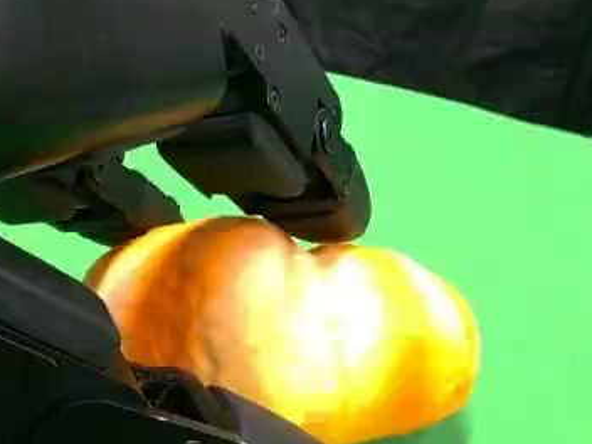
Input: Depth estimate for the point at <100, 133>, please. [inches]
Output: 3 in
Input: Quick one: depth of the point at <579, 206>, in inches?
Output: 15 in
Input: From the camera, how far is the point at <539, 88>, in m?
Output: 0.84 m
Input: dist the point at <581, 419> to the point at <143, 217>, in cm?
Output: 14 cm
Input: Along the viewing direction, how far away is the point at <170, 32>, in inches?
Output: 3 in
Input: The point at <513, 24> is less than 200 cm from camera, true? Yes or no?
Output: yes
